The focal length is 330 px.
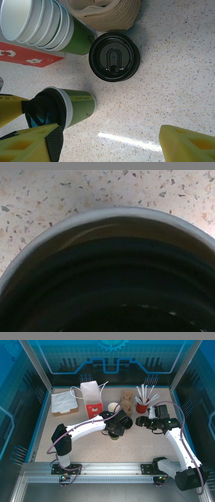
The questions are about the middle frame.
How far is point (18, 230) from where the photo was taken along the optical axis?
207 mm

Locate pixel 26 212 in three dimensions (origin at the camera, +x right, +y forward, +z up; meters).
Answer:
(-0.050, 0.206, 0.023)

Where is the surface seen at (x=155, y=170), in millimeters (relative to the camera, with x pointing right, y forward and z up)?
(30, 201, 49)

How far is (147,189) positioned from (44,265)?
12.9cm

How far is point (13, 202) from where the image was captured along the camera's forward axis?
20.5cm

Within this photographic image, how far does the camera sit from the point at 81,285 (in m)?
0.08

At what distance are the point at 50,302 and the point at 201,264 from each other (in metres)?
0.04

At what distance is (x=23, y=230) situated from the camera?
0.21m

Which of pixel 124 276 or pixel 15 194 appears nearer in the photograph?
pixel 124 276

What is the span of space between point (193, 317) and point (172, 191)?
0.14m

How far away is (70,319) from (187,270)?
34 millimetres

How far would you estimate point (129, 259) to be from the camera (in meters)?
0.09

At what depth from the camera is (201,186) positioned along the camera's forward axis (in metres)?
0.20

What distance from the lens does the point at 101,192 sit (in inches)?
8.01

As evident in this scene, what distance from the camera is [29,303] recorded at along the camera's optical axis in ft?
0.29

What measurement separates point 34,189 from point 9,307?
0.416 feet

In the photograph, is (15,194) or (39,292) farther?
(15,194)

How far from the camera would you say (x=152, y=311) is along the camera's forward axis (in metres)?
0.08

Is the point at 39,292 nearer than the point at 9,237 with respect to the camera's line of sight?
Yes

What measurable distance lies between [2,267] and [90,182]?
7.7 cm

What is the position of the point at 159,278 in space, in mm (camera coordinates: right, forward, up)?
(13, 83, -7)
